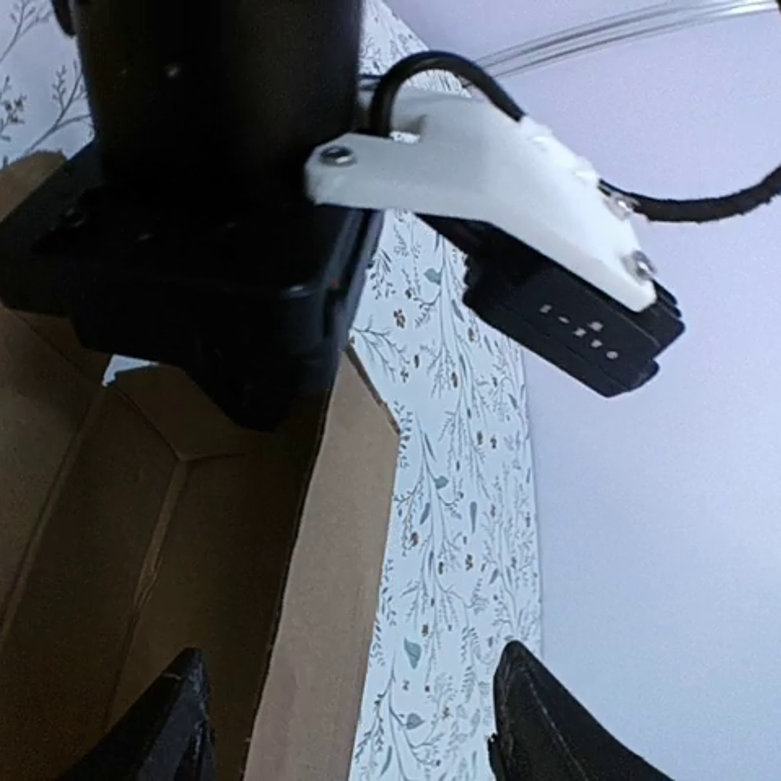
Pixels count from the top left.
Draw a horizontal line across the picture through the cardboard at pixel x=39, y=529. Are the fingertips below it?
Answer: yes
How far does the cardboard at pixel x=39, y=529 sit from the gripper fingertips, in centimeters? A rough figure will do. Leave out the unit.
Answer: 13
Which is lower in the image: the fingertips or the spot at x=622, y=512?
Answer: the fingertips
